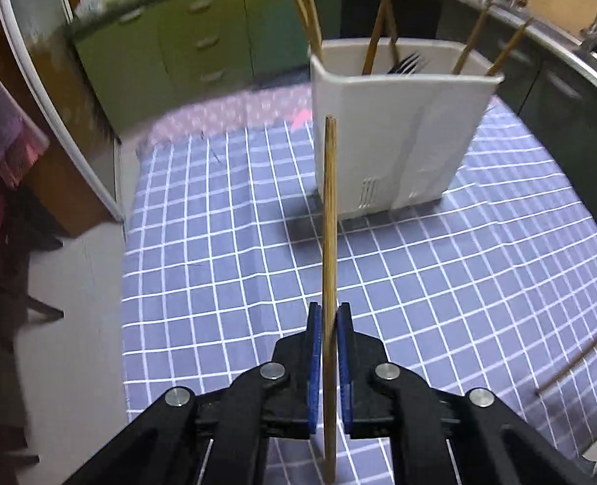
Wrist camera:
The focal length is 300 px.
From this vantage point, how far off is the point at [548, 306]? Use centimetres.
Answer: 23.2
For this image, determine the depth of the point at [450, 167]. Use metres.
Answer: 0.256
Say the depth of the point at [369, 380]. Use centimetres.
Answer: 7.7
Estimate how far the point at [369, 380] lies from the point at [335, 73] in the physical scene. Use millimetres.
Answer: 211
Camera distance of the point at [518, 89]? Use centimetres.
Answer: 62.9
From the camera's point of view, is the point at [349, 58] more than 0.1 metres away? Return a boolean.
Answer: true
